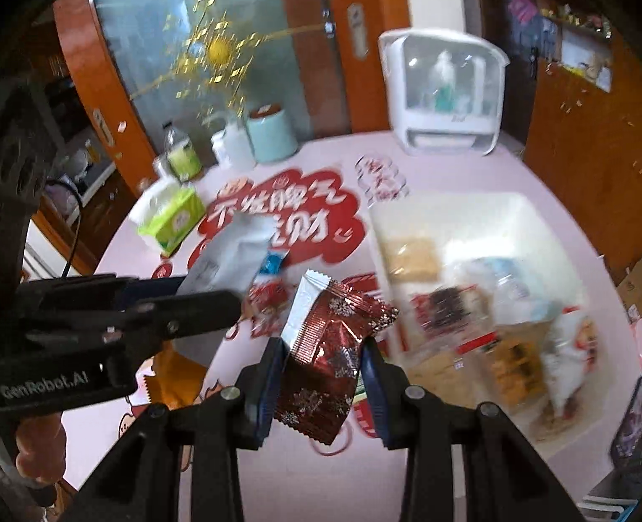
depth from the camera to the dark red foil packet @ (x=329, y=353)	11.1 centimetres
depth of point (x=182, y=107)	56.4 centimetres
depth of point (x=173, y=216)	43.8 centimetres
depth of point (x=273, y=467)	20.5 centimetres
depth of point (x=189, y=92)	53.3 centimetres
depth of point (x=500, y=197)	29.0 centimetres
